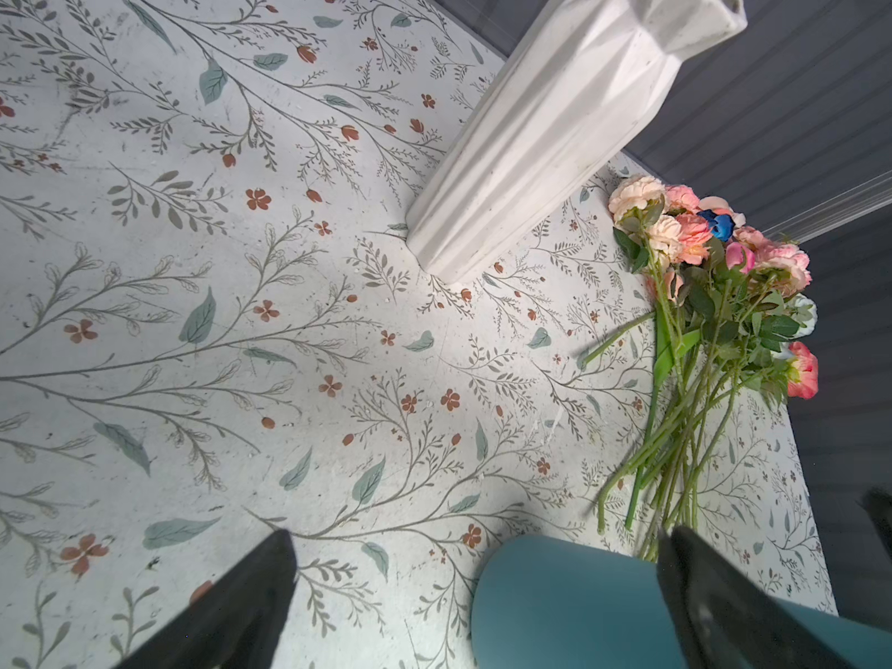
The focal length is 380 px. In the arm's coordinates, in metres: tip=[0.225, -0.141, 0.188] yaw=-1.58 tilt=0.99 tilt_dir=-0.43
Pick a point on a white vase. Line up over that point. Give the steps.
White vase: pixel (581, 87)
Spot straight below the gripper: (322, 527)
Error right in the picture: about 0.053 m
Error up in the picture: about 0.183 m
Picture right, in the arm's axes = (cos(yaw), sin(yaw)) = (cos(-1.58), sin(-1.58)) = (-0.009, -1.000)
Picture up, in the arm's axes = (-sin(yaw), cos(yaw)) = (1.000, -0.009)
Move = error right * picture right + error up * picture up = 0.053 * (-0.009, -1.000) + 0.183 * (1.000, -0.009) = (0.183, -0.055) m
New position = tip + move = (0.225, -0.141) + (0.183, -0.055) = (0.408, -0.196) m
Distance to move = sqrt(0.183^2 + (-0.055)^2) = 0.191 m
Already lined up (within 0.02 m)? 0.191 >= 0.02, so no
